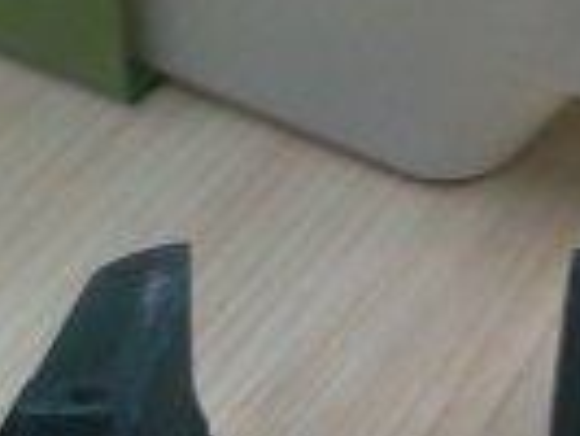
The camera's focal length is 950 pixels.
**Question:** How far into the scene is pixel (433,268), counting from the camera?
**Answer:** ~17.2 cm

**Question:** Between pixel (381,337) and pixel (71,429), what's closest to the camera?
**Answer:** Pixel (71,429)

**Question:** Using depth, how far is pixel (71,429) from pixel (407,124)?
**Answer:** ~11.3 cm

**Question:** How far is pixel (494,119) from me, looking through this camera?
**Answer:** ~16.1 cm

